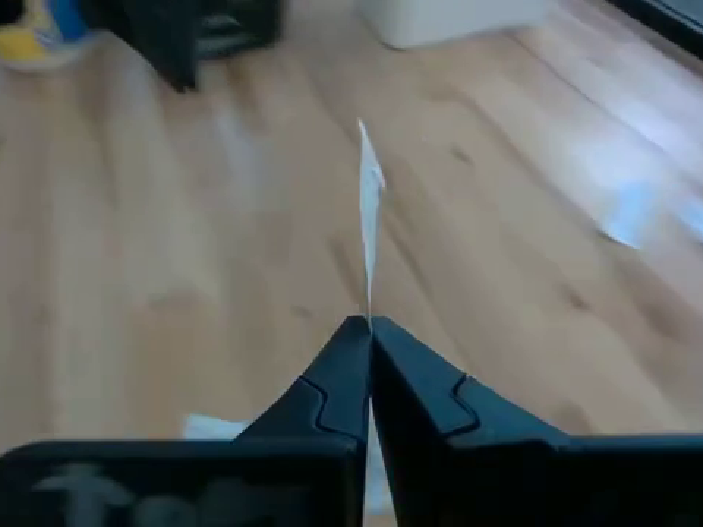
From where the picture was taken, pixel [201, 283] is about 11.9 inches away.
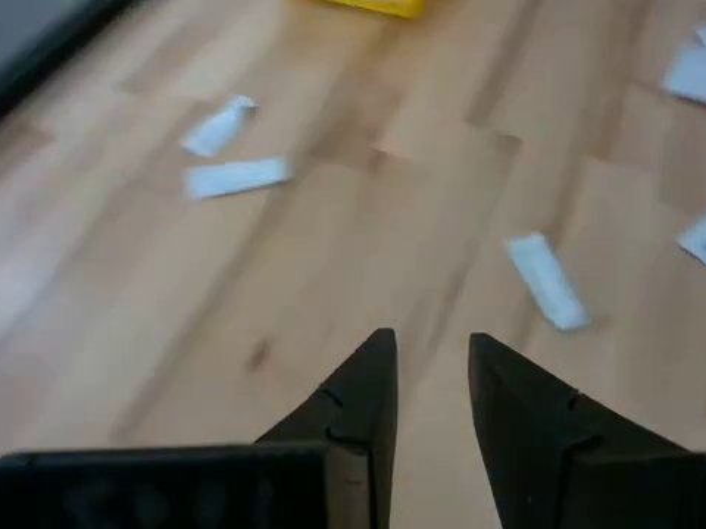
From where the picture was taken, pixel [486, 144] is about 12.2 inches away.
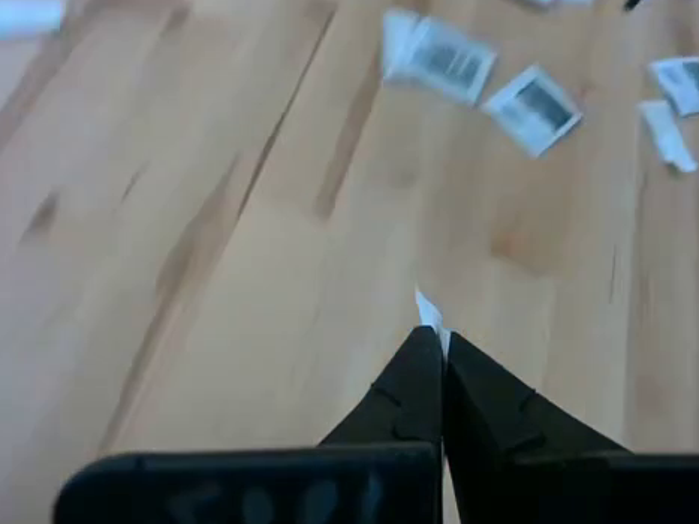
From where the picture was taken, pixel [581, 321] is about 10.0 inches away.
